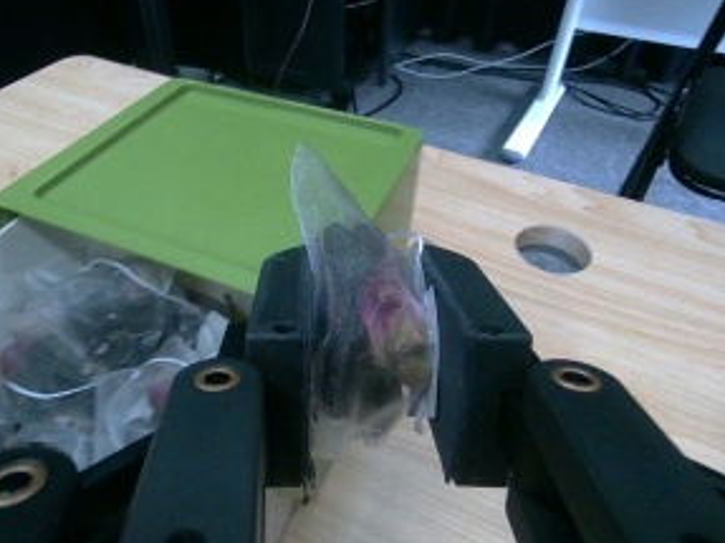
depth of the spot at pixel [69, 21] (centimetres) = 123.7
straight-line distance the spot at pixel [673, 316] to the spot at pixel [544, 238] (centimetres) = 9.8
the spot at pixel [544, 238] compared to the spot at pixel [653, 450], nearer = spot at pixel [653, 450]
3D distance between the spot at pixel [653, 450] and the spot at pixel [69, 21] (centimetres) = 151.4
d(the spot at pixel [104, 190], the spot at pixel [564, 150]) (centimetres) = 160.4
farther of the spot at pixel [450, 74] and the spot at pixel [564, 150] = spot at pixel [450, 74]
